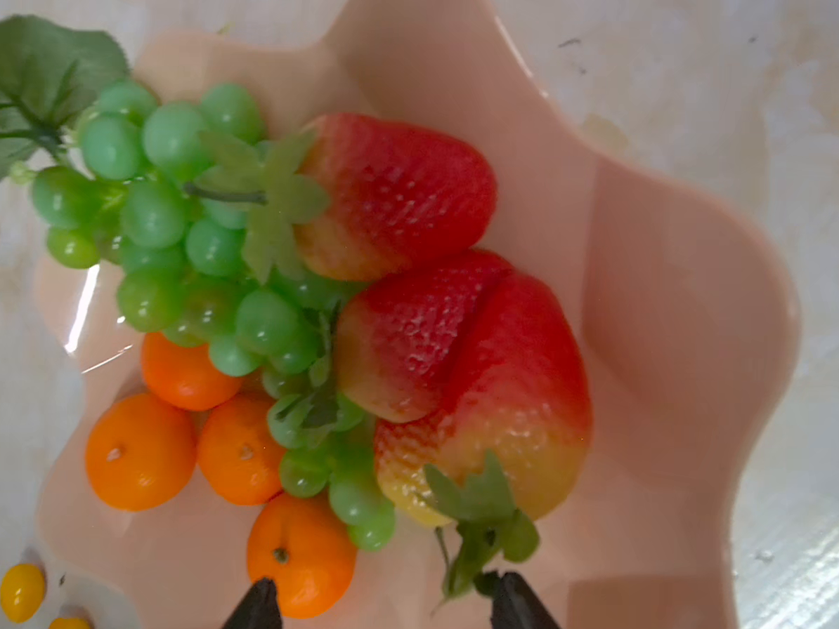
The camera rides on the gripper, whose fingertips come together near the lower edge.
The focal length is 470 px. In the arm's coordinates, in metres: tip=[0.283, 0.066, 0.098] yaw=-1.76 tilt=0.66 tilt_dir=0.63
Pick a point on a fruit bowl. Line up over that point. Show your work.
Fruit bowl: pixel (702, 339)
Going straight down, the gripper lands at: (516, 478)
Error right in the image: about 0.054 m
Error up in the image: about 0.050 m
Image right, in the arm's axes = (cos(yaw), sin(yaw)) = (cos(-1.76), sin(-1.76)) = (-0.188, -0.982)
Image up, in the arm's axes = (-sin(yaw), cos(yaw)) = (0.982, -0.188)
Move = error right * image right + error up * image up = 0.054 * (-0.188, -0.982) + 0.050 * (0.982, -0.188) = (0.039, -0.062) m
New position = tip + move = (0.283, 0.066) + (0.039, -0.062) = (0.322, 0.004) m
Distance to move = sqrt(0.039^2 + (-0.062)^2) = 0.073 m
Lined up already (within 0.02 m)? 0.073 >= 0.02, so no
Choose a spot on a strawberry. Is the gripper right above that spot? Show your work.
Strawberry: pixel (489, 413)
Going straight down, the gripper lands at: (516, 478)
Error right in the image: about 0.011 m (as if seen from straight overhead; perspective puts the point's pixel left of the landing spot)
Error up in the image: about 0.033 m
Image right, in the arm's axes = (cos(yaw), sin(yaw)) = (cos(-1.76), sin(-1.76)) = (-0.188, -0.982)
Image up, in the arm's axes = (-sin(yaw), cos(yaw)) = (0.982, -0.188)
Move = error right * image right + error up * image up = 0.011 * (-0.188, -0.982) + 0.033 * (0.982, -0.188) = (0.030, -0.017) m
New position = tip + move = (0.283, 0.066) + (0.030, -0.017) = (0.313, 0.049) m
Distance to move = sqrt(0.030^2 + (-0.017)^2) = 0.034 m
Lined up (within 0.02 m)? 0.034 >= 0.02, so no
